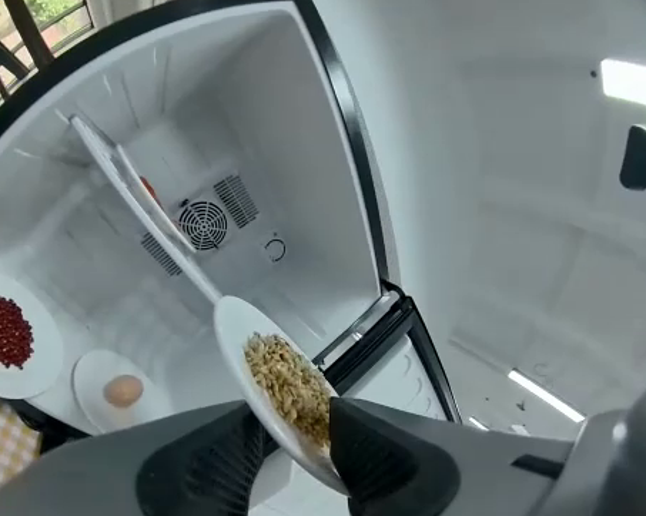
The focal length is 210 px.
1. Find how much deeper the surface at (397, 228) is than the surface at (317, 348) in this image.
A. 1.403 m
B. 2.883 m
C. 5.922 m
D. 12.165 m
A. 1.403 m
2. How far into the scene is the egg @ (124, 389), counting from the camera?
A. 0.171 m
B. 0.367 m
A. 0.171 m
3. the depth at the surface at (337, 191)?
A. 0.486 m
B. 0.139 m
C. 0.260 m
C. 0.260 m
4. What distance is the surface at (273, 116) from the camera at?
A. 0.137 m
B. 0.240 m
B. 0.240 m
